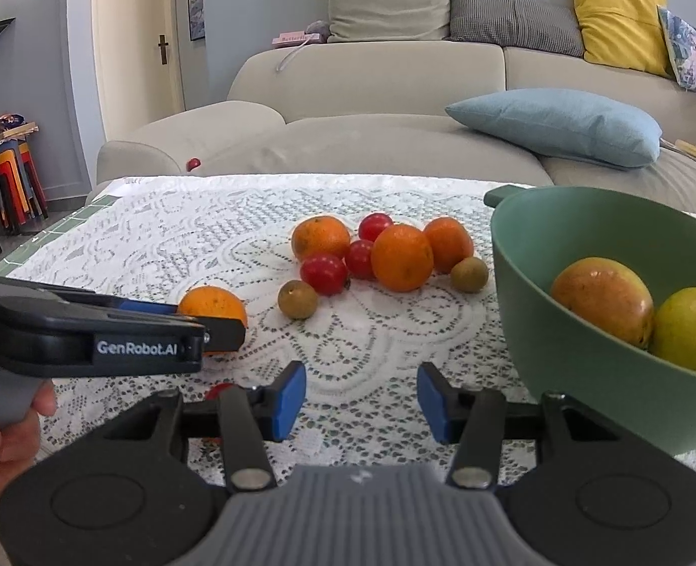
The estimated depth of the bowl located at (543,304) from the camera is 0.123 m.
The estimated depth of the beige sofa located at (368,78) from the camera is 1.134 m.
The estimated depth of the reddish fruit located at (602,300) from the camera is 0.168 m.
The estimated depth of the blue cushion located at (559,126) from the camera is 0.590 m.
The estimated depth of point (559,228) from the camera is 0.228 m.
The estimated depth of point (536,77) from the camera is 0.996 m.
